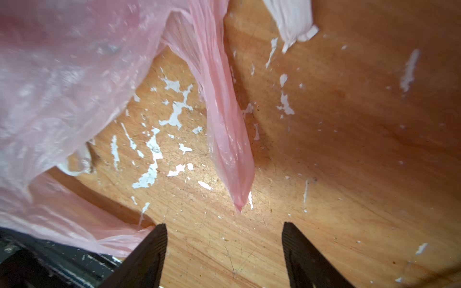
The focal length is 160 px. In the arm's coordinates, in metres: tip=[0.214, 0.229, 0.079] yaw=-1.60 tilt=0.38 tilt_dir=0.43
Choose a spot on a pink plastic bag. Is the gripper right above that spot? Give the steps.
Pink plastic bag: pixel (50, 107)
Going straight down, the gripper lands at: (236, 192)
Gap right in the picture: about -0.188 m
Gap up in the picture: about 0.072 m
Picture right, in the arm's axes = (cos(yaw), sin(yaw)) = (cos(-1.60), sin(-1.60)) = (-0.029, -1.000)
Picture up, in the arm's axes = (-sin(yaw), cos(yaw)) = (1.000, -0.029)
Move = gap right * picture right + gap up * picture up = -0.188 * (-0.029, -1.000) + 0.072 * (1.000, -0.029) = (0.077, 0.186) m
Target = tip + move = (0.214, 0.229) + (0.077, 0.186) = (0.291, 0.415) m
Length of the move = sqrt(0.077^2 + 0.186^2) = 0.201 m
Lined up (within 0.02 m)? 0.201 >= 0.02, so no
